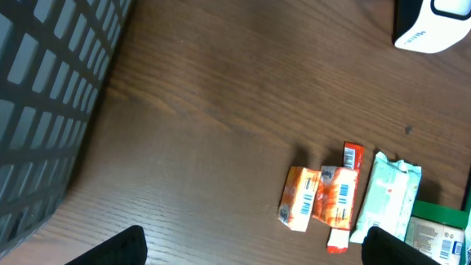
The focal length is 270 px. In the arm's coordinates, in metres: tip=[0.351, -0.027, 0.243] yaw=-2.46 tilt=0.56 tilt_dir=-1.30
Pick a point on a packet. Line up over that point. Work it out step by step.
Packet: pixel (302, 183)
Going straight down, the gripper lands at: (203, 183)
Gap right in the image ≈ 0.112 m
Gap up in the image ≈ 0.005 m
Image right, in the arm's axes = (cos(yaw), sin(yaw)) = (cos(-2.46), sin(-2.46)) = (-0.777, -0.630)
Image up, in the arm's axes = (-sin(yaw), cos(yaw)) = (0.630, -0.777)
Move = gap right × image right + gap up × image up = 0.112 × (-0.777, -0.630) + 0.005 × (0.630, -0.777) = (-0.084, -0.074) m
New position = tip + move = (0.351, -0.027) + (-0.084, -0.074) = (0.267, -0.101) m
Distance to move = √((-0.084)² + (-0.074)²) = 0.112 m
Lined up to begin with (within 0.02 m)? 0.112 ≥ 0.02, so no
